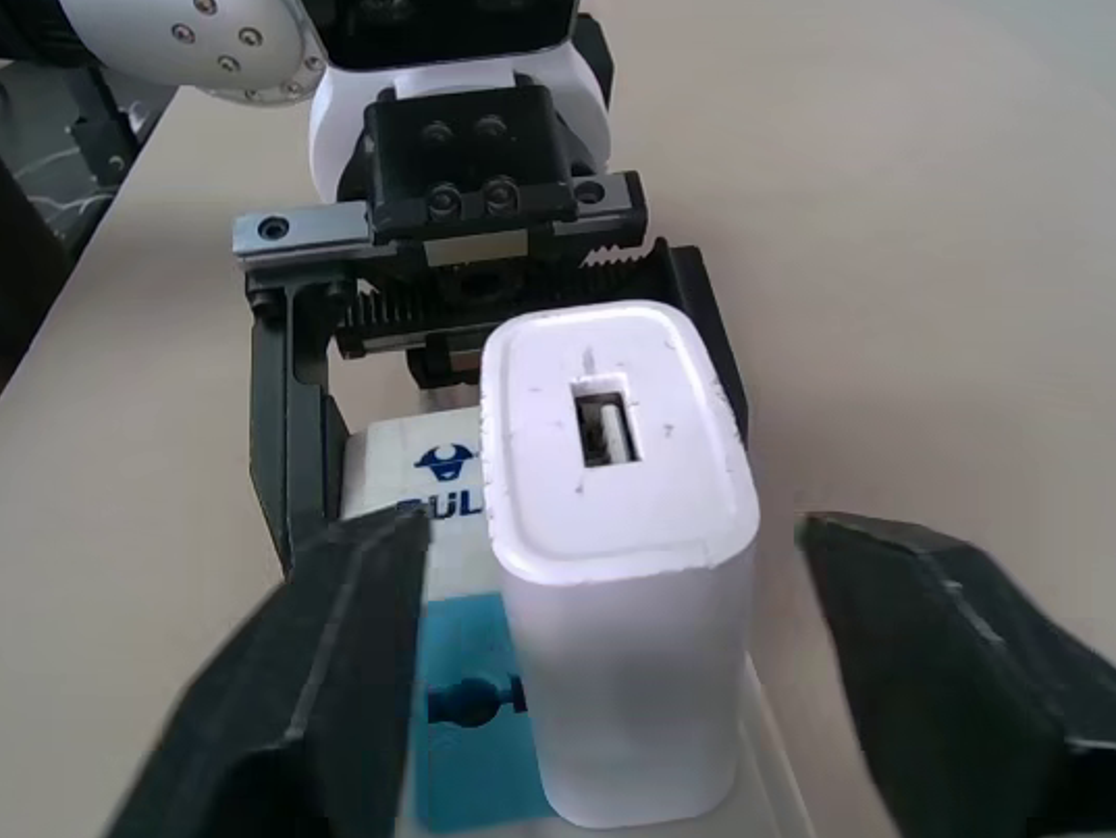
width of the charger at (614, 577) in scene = 2.5cm
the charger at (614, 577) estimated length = 6.4cm
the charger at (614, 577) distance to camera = 7.8cm
